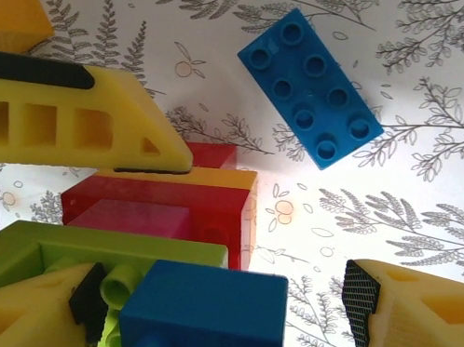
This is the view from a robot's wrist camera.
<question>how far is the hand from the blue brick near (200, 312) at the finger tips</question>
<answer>My estimate: 26 millimetres.</answer>
